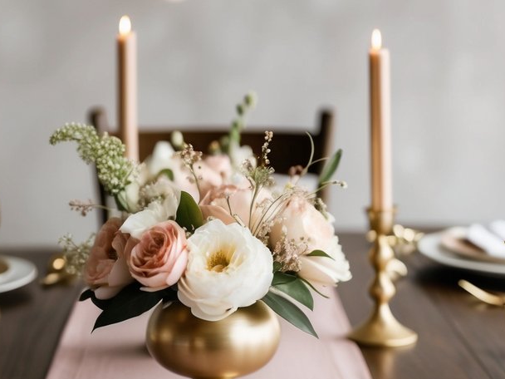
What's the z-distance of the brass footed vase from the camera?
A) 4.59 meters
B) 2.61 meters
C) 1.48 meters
C)
